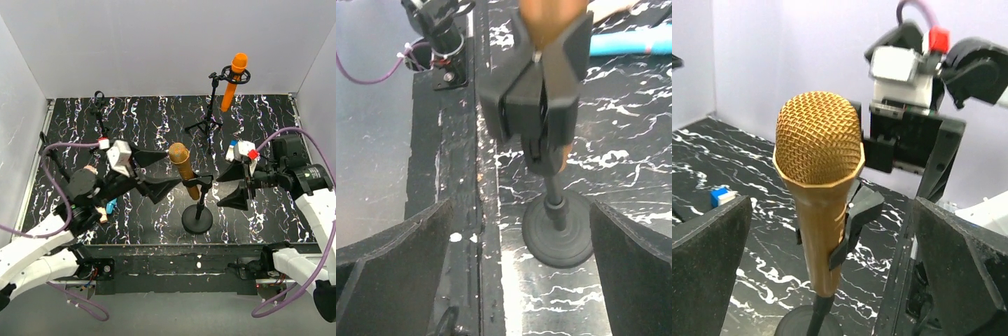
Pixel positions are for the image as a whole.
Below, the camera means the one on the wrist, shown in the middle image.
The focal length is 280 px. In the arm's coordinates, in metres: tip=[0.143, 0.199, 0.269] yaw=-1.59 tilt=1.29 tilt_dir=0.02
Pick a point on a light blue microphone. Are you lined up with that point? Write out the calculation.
Light blue microphone: pixel (640, 40)
Going straight down, the gripper lands at: (547, 259)
Gap right in the picture ≈ 0.172 m
Gap up in the picture ≈ 0.338 m
Picture right, in the arm's axes = (cos(yaw), sin(yaw)) = (cos(-1.59), sin(-1.59)) = (-0.019, -1.000)
Picture up, in the arm's axes = (-sin(yaw), cos(yaw)) = (1.000, -0.019)
Move = gap right * picture right + gap up * picture up = 0.172 * (-0.019, -1.000) + 0.338 * (1.000, -0.019) = (0.335, -0.178) m
Target = tip + move = (0.143, 0.199) + (0.335, -0.178) = (0.478, 0.021) m
Length of the move = sqrt(0.335^2 + (-0.178)^2) = 0.379 m
Lined up (within 0.02 m)? 0.379 >= 0.02, so no
